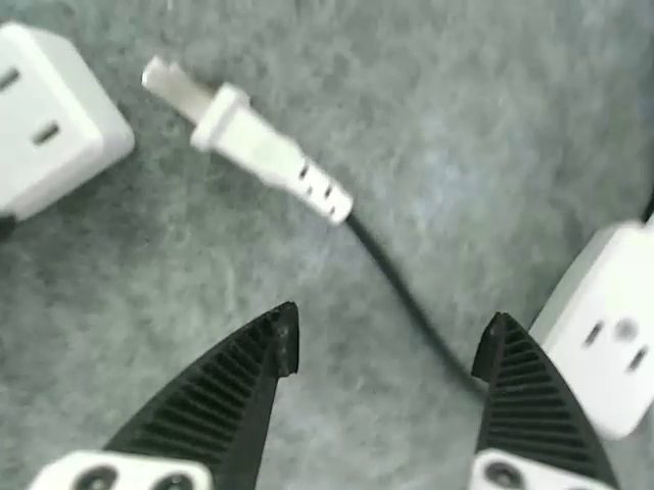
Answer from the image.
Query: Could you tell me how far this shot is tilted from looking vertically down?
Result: 14°.
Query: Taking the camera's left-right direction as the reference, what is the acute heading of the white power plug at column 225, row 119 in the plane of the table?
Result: 30°.
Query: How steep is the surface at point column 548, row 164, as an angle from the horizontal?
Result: 0°.
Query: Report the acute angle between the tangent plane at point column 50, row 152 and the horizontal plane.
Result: 4°.
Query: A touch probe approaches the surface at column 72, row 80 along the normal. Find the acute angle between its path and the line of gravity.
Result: 82°.
